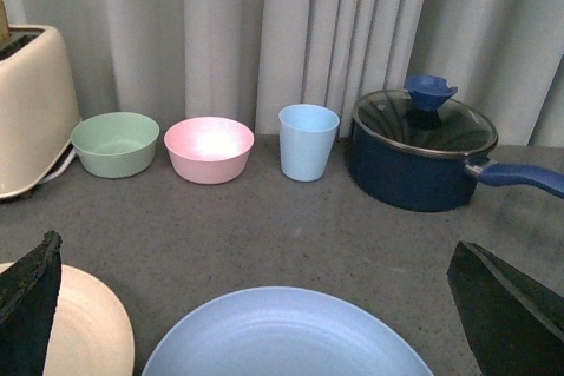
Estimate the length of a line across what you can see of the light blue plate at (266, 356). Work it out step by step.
Real size: about 20.8 cm
Opposite edges: (151, 357), (418, 357)
Apparent size = 418 - 151 = 267 px
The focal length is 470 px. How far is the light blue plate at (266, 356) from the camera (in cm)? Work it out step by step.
Distance = focal length * real size / apparent size = 470 * 20.8 / 267 = 36.6 cm
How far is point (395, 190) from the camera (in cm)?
56.6
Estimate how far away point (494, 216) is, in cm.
56.2
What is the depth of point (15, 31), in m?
0.665
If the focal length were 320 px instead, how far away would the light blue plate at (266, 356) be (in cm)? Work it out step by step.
Distance = focal length * real size / apparent size = 320 * 20.8 / 267 = 24.9 cm
